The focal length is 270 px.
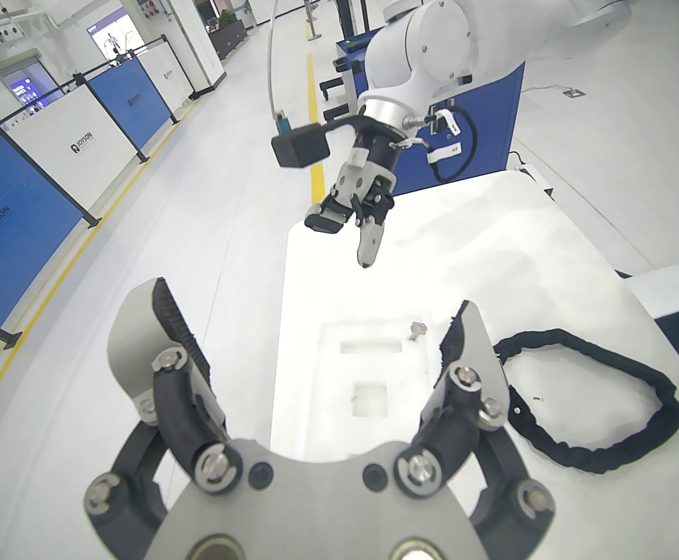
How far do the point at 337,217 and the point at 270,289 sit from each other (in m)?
1.141

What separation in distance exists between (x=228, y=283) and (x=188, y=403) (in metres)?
1.580

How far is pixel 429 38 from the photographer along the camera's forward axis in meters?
0.257

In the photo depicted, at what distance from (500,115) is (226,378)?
1594 mm

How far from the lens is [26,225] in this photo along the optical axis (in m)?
1.940

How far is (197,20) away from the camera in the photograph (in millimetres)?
4644

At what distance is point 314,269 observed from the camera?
623mm

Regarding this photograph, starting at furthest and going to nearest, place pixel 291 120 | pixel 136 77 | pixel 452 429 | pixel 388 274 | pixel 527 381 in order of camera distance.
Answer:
pixel 136 77 > pixel 291 120 > pixel 388 274 > pixel 527 381 > pixel 452 429

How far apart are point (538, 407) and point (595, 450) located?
0.072 meters

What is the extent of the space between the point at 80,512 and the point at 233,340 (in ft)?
3.096

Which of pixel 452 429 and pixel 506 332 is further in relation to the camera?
pixel 506 332

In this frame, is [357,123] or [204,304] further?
[204,304]

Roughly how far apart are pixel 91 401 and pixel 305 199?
5.660 feet

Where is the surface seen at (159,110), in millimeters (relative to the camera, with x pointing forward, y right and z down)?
(3896, -2787, -2648)

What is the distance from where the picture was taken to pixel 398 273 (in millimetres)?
560

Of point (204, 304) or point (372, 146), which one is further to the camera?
point (204, 304)

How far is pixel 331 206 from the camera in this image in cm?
35.1

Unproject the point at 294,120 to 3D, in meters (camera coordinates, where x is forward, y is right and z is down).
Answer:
(2.861, -0.486, -1.708)

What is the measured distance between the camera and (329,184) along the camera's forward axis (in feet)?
6.343

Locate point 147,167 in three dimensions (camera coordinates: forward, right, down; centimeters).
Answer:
(328.3, -248.9, -147.5)

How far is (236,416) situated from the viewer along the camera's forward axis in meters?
1.037

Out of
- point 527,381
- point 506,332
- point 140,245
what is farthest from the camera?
point 140,245

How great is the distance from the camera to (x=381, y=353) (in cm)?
42.3
